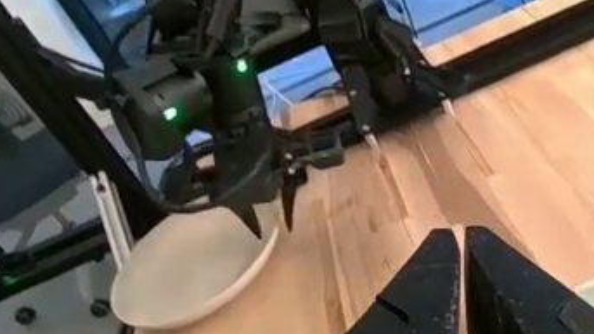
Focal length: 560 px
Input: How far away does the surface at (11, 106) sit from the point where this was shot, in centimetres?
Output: 250.3 centimeters
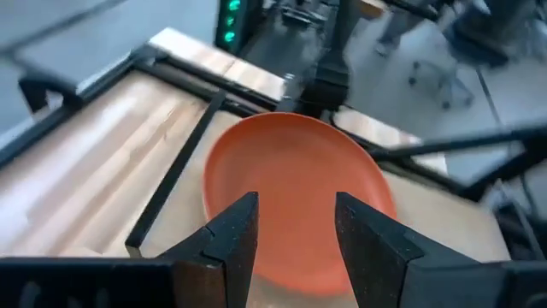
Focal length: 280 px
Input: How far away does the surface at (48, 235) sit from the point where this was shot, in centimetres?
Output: 34.7 centimeters
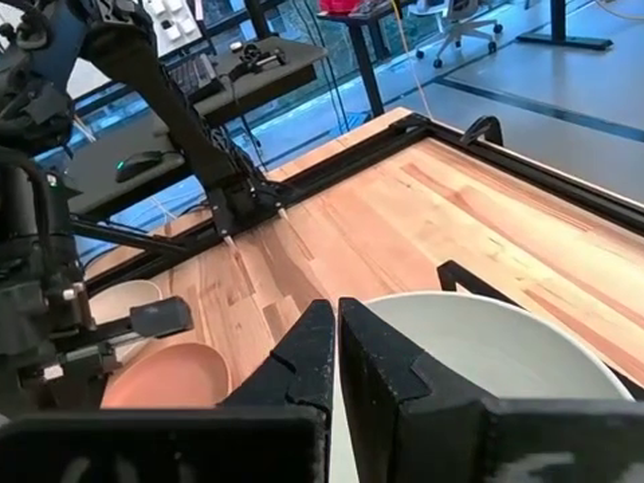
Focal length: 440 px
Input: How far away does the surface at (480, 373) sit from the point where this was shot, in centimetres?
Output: 22.6 centimeters
